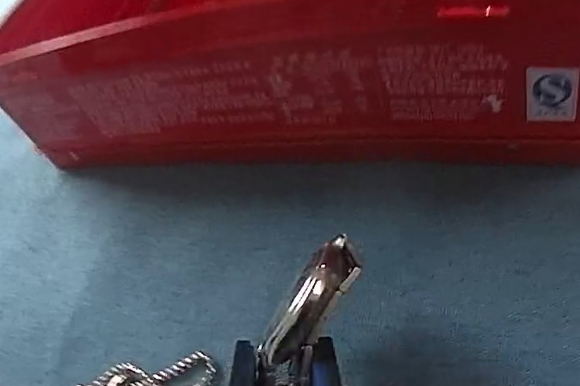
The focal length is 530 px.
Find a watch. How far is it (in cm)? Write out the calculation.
Position in the image: (308, 322)
Edge pixels: (264, 364), (350, 245)
Size in the image = sqrt((350 - 264)^2 + (364 - 245)^2) = 147 px
Real size ≈ 3.4 cm
Distance = focal length * real size / size in the image = 530 * 3.4 / 147 = 12.3 cm
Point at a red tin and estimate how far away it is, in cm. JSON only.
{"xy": [325, 99], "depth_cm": 15.6}
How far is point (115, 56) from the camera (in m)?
0.163
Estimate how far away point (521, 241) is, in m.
0.141
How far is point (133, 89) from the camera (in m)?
0.175
